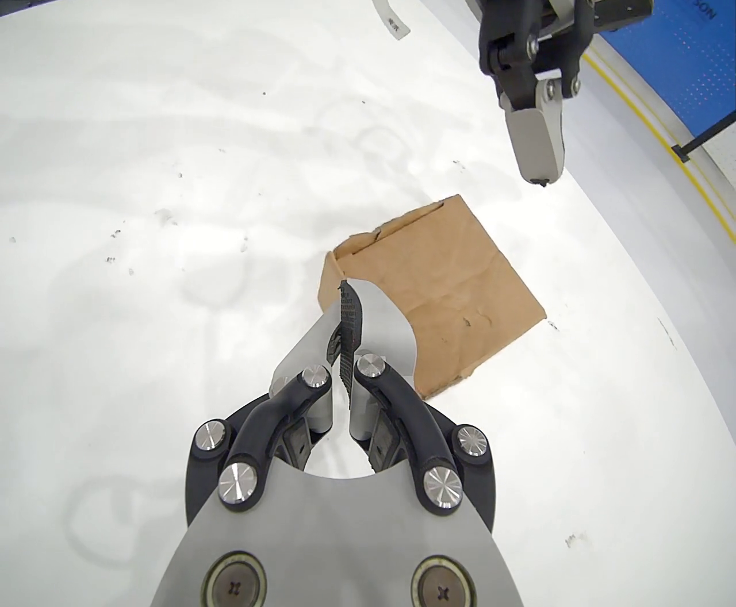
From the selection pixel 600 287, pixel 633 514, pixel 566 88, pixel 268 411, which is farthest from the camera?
pixel 600 287

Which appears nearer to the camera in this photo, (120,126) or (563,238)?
(120,126)

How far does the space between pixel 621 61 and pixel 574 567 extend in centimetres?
279.0

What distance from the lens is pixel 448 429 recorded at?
0.08 meters

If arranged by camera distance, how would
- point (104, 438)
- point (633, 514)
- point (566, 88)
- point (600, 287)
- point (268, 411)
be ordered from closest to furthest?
point (268, 411) → point (566, 88) → point (104, 438) → point (633, 514) → point (600, 287)

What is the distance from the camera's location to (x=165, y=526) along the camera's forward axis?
0.15m

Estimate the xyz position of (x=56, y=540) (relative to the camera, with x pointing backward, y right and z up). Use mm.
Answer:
(-138, -160, -134)

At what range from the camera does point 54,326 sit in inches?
6.83

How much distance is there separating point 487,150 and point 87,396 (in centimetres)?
39.2

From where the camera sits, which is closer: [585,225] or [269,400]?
[269,400]

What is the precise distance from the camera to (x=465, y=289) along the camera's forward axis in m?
0.14

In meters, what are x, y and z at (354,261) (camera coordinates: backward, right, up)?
(-0.145, 0.002, 0.018)

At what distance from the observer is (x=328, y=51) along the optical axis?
0.30m

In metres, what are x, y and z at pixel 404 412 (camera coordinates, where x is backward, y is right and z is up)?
(-0.073, 0.014, -0.030)

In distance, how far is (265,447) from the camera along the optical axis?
6.6 cm

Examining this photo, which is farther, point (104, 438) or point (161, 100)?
point (161, 100)

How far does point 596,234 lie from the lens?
10.82 inches

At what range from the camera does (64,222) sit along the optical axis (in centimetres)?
19.5

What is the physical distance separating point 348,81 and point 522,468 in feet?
1.26

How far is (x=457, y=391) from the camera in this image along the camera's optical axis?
7.91 inches

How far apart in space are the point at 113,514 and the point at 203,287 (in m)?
0.14

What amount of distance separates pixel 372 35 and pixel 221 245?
32.4 centimetres

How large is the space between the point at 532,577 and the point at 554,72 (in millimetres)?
297
